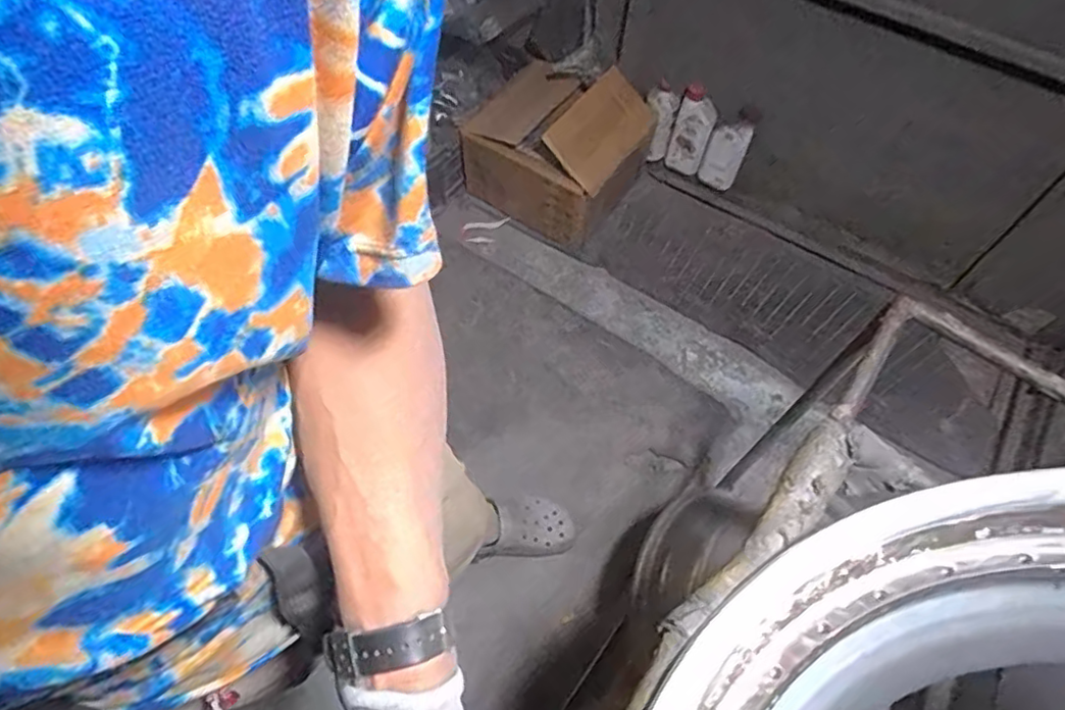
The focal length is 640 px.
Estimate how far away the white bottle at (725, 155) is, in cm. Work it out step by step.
Opposite edges: (744, 108), (712, 189)
Physical span ≈ 22.7 cm
Apparent span = √((744 − 712)² + (189 − 108)²) = 87 px
Depth = focal length × physical span ÷ apparent span = 640 × 22.7 ÷ 87 = 167.0 cm
